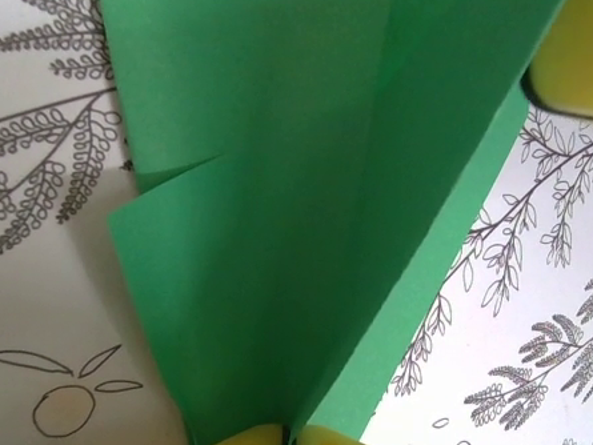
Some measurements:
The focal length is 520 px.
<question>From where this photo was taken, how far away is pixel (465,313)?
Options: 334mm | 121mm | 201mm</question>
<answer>121mm</answer>
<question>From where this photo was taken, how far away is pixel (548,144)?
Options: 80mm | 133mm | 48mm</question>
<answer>133mm</answer>
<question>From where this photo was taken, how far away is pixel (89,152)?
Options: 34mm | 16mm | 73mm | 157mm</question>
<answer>73mm</answer>
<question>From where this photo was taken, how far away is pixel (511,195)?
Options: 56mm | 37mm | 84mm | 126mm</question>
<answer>126mm</answer>
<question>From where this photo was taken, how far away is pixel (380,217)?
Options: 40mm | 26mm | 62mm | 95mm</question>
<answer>95mm</answer>
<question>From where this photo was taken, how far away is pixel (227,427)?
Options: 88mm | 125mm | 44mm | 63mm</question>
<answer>88mm</answer>
